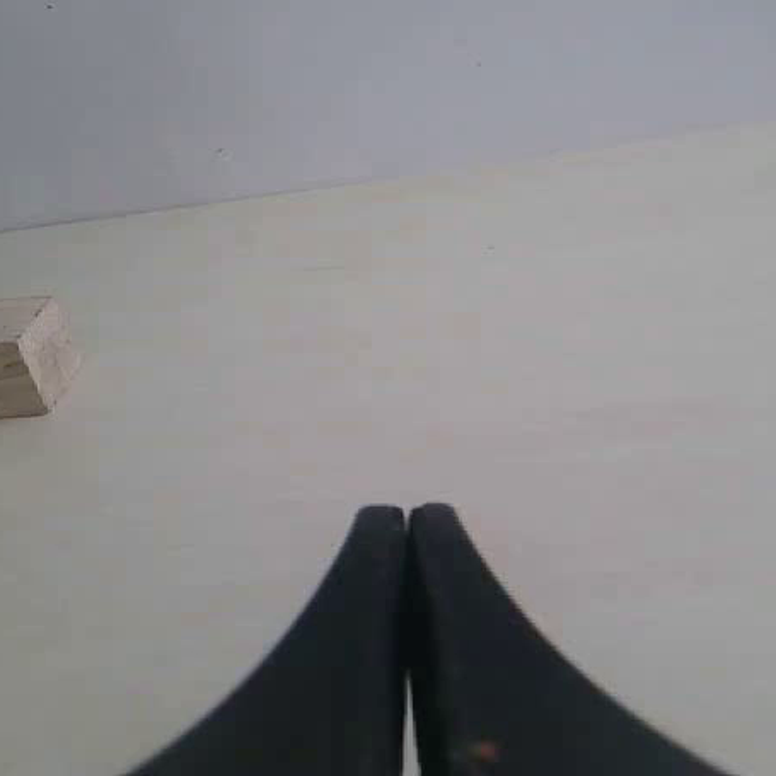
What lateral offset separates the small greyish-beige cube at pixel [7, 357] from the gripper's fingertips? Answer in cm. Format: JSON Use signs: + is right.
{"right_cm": -20.2}
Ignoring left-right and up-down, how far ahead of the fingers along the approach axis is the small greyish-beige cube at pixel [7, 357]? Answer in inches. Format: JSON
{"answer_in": 12.4}
